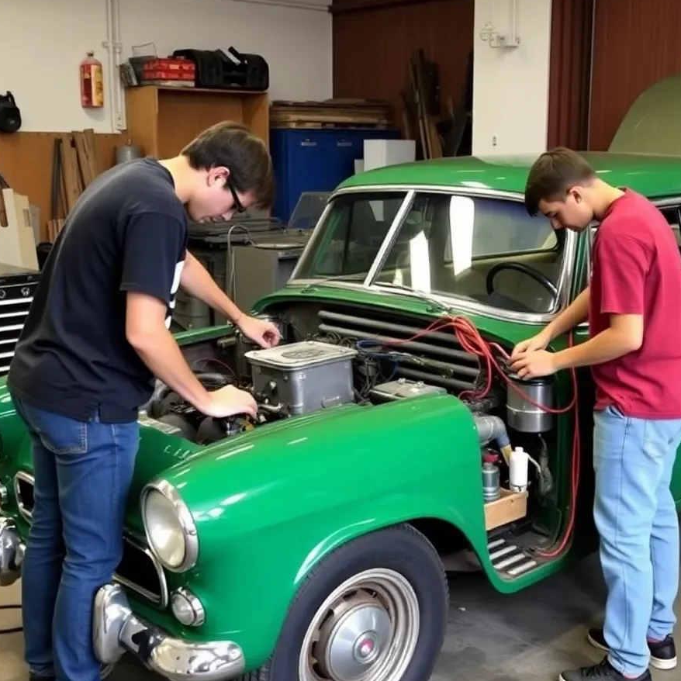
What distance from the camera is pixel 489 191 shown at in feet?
11.6

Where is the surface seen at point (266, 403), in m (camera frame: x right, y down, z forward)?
(-0.25, 0.21, 3.17)

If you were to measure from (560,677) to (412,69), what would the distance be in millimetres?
8102

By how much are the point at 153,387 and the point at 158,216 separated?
21.8 inches

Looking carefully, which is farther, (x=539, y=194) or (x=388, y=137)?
(x=388, y=137)

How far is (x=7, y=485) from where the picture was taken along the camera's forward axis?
3.19 metres

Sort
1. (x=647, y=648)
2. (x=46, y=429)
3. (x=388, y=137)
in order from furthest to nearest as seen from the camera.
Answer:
(x=388, y=137)
(x=647, y=648)
(x=46, y=429)

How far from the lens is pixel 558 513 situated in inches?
126

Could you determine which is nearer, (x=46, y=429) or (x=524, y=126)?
(x=46, y=429)

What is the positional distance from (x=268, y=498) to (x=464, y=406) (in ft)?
2.43

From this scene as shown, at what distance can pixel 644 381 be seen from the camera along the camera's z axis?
2.79m

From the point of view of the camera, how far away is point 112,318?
8.18 ft

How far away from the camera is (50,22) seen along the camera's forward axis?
883 cm

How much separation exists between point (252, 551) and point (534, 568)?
1.18m

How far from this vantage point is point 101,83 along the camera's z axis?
358 inches

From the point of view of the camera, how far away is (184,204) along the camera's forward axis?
2560mm

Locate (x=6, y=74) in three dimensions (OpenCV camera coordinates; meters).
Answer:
(-3.08, -2.46, 8.60)

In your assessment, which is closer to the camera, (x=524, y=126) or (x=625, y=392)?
(x=625, y=392)

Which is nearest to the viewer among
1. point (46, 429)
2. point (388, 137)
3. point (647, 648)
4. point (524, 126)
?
point (46, 429)

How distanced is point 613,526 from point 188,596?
135cm

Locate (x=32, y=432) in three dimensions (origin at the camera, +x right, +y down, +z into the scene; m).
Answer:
(-0.87, 0.26, 2.65)

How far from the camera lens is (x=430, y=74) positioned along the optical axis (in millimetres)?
10052

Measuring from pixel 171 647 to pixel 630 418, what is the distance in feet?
4.83
